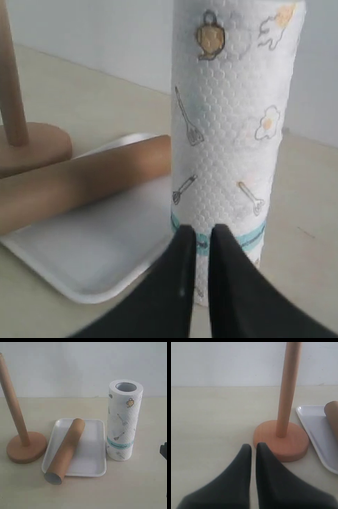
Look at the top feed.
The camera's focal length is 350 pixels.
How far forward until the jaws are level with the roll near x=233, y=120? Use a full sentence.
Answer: Measured along the approach axis, the fingertips are short of the roll near x=233, y=120 by 0.109 m.
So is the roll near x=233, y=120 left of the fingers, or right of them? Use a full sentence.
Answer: To line up with the roll near x=233, y=120, the gripper must shift right.
